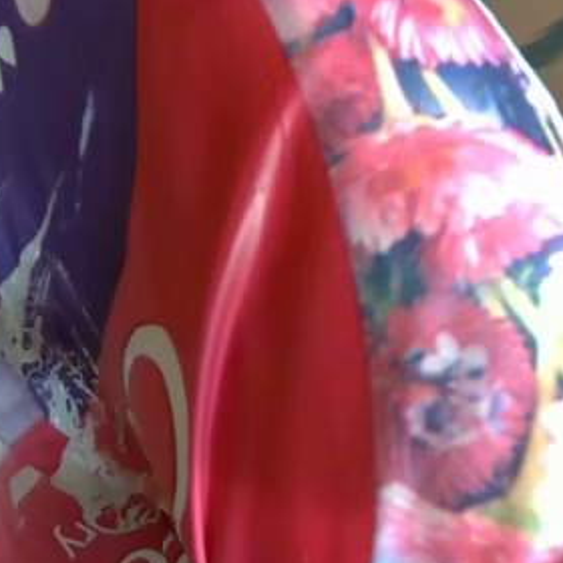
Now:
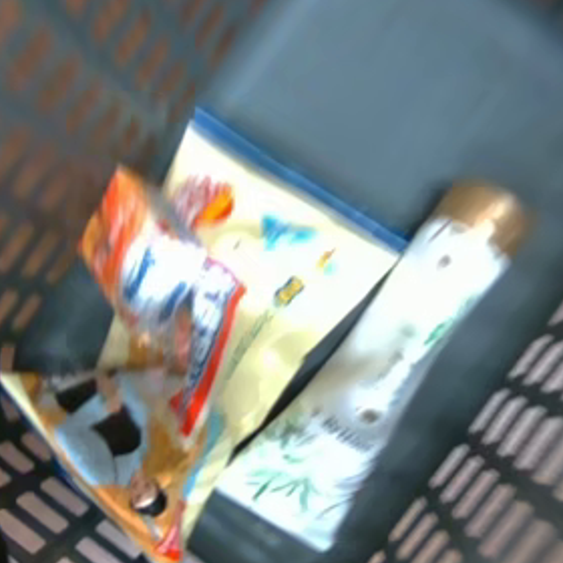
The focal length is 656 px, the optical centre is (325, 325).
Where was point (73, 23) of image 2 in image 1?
out of view
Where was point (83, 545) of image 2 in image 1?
out of view
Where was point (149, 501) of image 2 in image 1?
out of view
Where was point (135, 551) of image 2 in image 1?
out of view
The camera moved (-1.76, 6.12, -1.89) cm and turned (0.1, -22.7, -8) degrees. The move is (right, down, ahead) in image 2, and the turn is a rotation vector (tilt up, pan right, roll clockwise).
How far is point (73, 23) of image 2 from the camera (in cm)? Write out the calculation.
In image 1: out of view, so can't triangulate
Depth by eye ≈ 25.2 cm
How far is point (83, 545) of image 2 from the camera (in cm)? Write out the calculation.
In image 1: out of view, so can't triangulate
Depth by eye ≈ 30.2 cm
